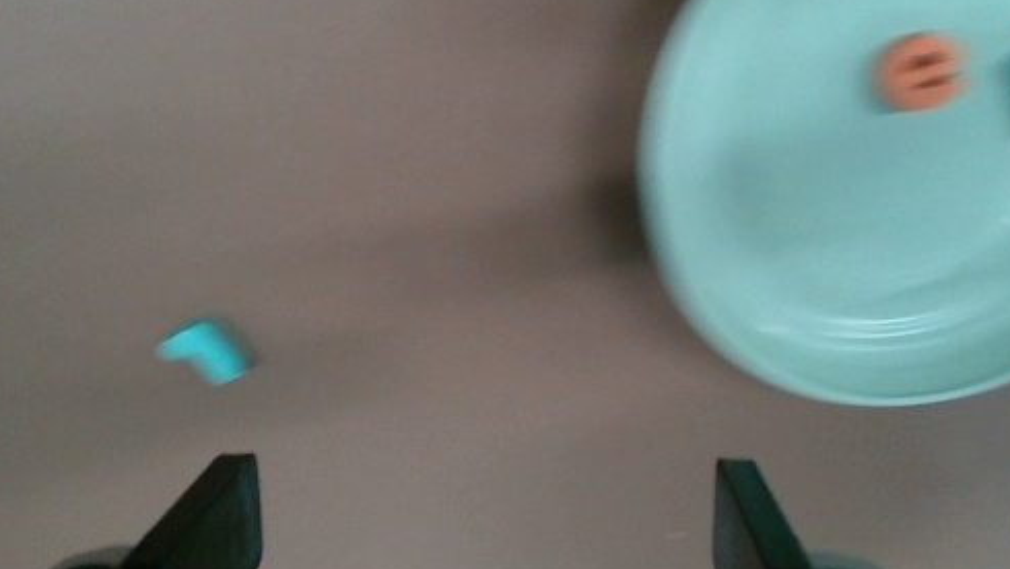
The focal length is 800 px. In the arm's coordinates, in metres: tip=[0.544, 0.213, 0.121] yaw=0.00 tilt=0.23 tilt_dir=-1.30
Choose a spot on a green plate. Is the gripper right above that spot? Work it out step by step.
Green plate: pixel (868, 252)
Spot straight below the gripper: (490, 242)
Offset right in the picture: about 0.139 m
Offset up in the picture: about -0.010 m
Picture right, in the arm's axes = (cos(yaw), sin(yaw)) = (cos(0.00), sin(0.00)) = (1.000, 0.000)
Picture up, in the arm's axes = (-sin(yaw), cos(yaw)) = (0.000, 1.000)
Move = offset right * picture right + offset up * picture up = 0.139 * (1.000, 0.000) + (-0.010) * (0.000, 1.000) = (0.139, -0.010) m
Target = tip + move = (0.544, 0.213) + (0.139, -0.010) = (0.683, 0.203) m
Distance to move = sqrt(0.139^2 + (-0.010)^2) = 0.139 m
Lined up (within 0.02 m)? 0.139 >= 0.02, so no
